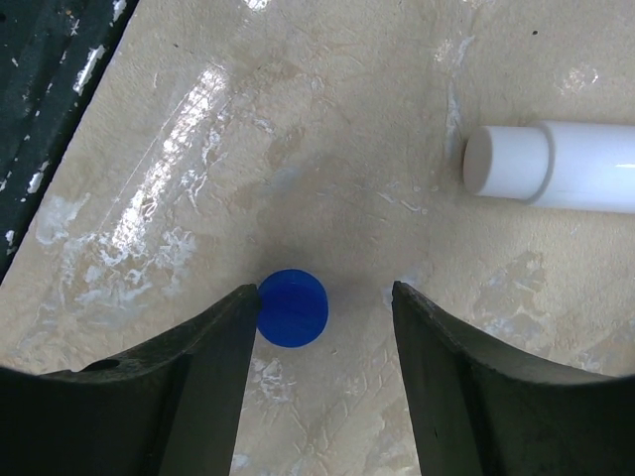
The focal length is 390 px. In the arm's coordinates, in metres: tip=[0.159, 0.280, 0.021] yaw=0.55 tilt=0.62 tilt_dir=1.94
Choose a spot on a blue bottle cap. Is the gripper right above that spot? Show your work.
Blue bottle cap: pixel (293, 308)
Going straight down, the gripper lands at: (321, 290)
Offset right in the image ≈ -0.011 m
Offset up in the image ≈ -0.005 m
Image right, in the arm's axes = (cos(yaw), sin(yaw)) = (cos(0.55), sin(0.55)) = (0.853, 0.523)
Image up, in the arm's axes = (-sin(yaw), cos(yaw)) = (-0.523, 0.853)
Move = offset right · image right + offset up · image up = -0.011 · (0.853, 0.523) + (-0.005) · (-0.523, 0.853) = (-0.007, -0.010) m
Goal = tip + move = (0.159, 0.280) + (-0.007, -0.010) = (0.152, 0.270) m
Distance to move = √((-0.007)² + (-0.010)²) = 0.012 m
Lined up (within 0.02 m)? 0.012 < 0.02, so yes
